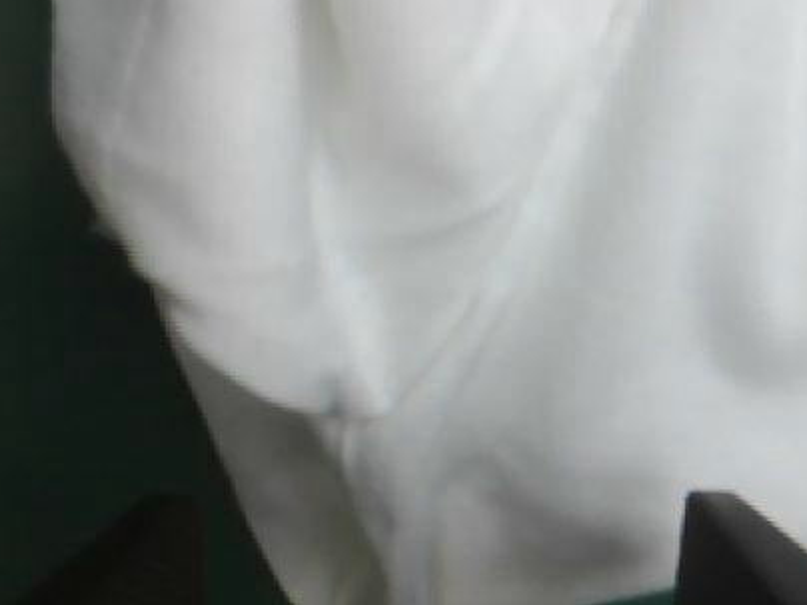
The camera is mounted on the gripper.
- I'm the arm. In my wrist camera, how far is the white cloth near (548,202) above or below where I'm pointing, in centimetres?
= 4.0 up
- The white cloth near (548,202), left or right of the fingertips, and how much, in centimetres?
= 1.2 to the right
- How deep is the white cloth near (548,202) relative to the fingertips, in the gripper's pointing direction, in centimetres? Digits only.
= 1.8
